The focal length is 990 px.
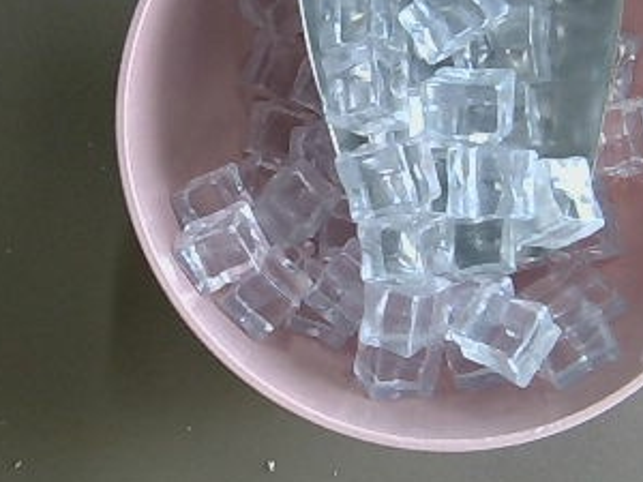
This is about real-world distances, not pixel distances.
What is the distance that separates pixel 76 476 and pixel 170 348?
0.062m

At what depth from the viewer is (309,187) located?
1.123 ft

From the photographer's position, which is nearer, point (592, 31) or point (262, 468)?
point (592, 31)

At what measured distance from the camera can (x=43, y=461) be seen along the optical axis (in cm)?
37.8

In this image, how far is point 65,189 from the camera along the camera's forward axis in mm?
384

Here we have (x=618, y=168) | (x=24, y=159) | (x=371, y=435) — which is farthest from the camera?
(x=24, y=159)

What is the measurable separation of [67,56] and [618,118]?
0.209 meters

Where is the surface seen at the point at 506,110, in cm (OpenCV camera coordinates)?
(5.7, -4.0, 31.1)

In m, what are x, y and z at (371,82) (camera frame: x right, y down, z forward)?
(0.015, -0.049, 0.308)

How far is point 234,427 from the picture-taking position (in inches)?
15.28

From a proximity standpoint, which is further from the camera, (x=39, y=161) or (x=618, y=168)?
(x=39, y=161)

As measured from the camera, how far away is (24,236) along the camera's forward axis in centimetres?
38.1

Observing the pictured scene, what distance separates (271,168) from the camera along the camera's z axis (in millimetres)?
364

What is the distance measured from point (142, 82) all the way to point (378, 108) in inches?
2.90

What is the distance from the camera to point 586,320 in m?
0.323

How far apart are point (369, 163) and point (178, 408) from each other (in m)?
0.136

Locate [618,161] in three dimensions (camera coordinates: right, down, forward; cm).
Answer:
(10.3, -2.8, 35.7)

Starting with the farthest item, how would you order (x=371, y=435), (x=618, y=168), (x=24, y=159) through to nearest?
(x=24, y=159), (x=618, y=168), (x=371, y=435)

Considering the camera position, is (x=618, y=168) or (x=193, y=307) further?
(x=618, y=168)

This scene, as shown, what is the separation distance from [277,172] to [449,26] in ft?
0.264

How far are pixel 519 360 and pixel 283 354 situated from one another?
8.1 centimetres

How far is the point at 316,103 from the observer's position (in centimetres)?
35.8

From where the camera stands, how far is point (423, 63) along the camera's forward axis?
0.309 meters
